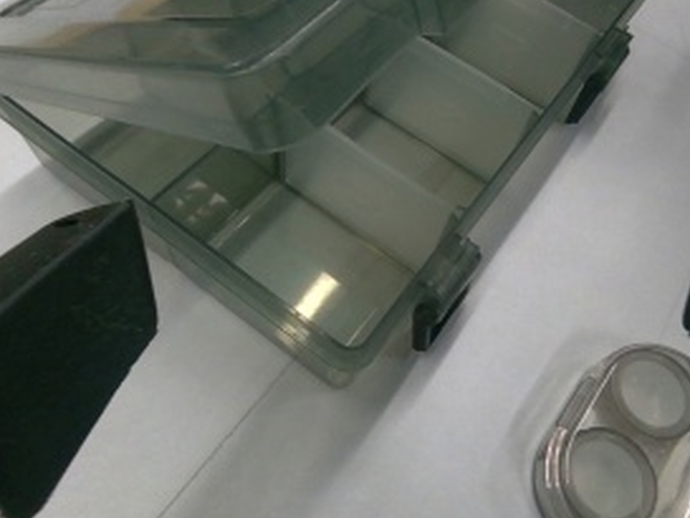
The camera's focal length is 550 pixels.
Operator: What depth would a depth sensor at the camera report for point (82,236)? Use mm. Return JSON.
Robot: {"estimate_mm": 76}
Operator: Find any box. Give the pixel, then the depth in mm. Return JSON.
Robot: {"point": [355, 193], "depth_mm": 166}
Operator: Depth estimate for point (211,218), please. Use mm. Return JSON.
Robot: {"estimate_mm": 182}
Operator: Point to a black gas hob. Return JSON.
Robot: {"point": null}
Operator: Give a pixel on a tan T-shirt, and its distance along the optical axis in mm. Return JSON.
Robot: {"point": null, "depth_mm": null}
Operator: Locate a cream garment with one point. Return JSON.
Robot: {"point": null}
